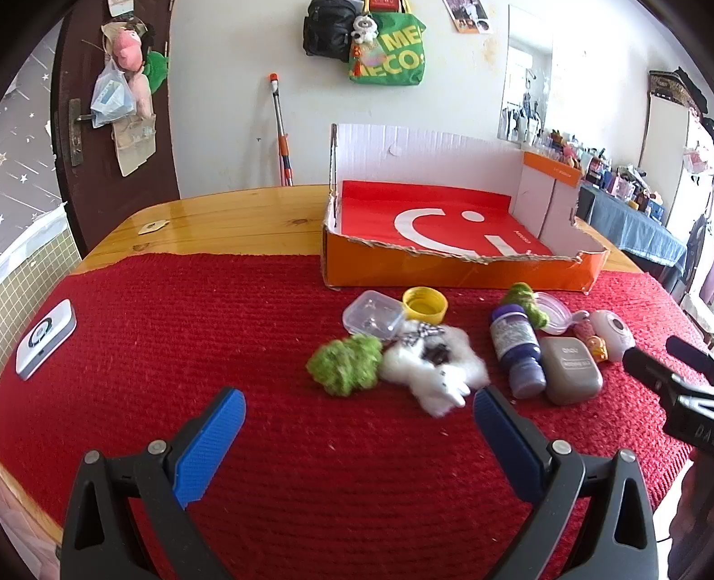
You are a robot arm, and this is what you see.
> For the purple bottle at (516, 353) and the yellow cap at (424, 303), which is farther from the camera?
The yellow cap lies farther out.
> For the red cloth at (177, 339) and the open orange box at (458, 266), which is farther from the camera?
The open orange box lies farther out.
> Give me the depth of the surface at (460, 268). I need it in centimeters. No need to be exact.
Approximately 23 cm.
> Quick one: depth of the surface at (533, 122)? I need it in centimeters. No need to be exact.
Somewhere near 89 cm.
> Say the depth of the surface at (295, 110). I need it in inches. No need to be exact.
Close to 39 in.
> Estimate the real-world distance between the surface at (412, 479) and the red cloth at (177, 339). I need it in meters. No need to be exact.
Best guess: 0.19 m.
